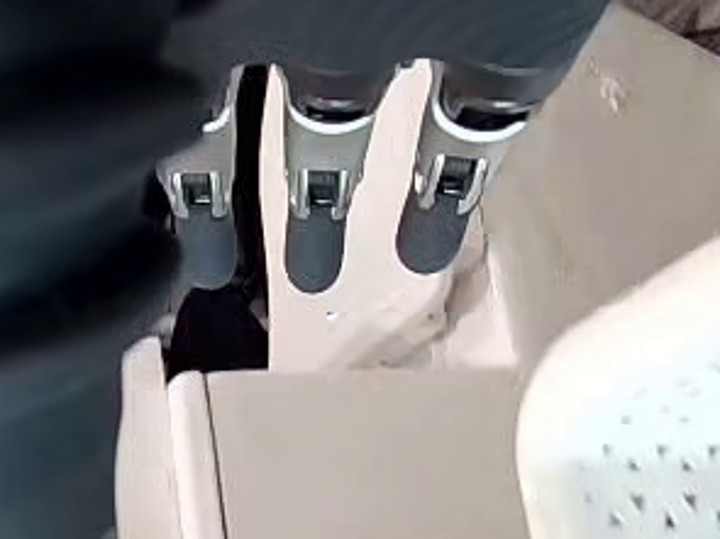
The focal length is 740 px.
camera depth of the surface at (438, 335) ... 0.495 m.
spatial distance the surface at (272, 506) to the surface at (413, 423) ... 0.096 m.
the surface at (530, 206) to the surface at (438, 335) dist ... 0.103 m.
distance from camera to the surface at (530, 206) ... 0.503 m.
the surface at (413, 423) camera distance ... 0.405 m.
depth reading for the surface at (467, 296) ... 0.479 m.
